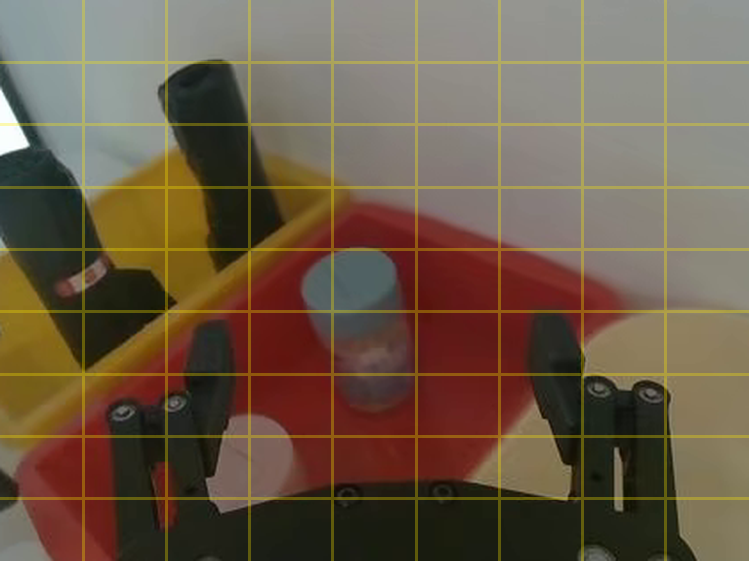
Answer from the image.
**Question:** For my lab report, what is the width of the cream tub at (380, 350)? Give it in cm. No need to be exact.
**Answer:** 5 cm.

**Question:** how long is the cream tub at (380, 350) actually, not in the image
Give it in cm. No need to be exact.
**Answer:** 9 cm.

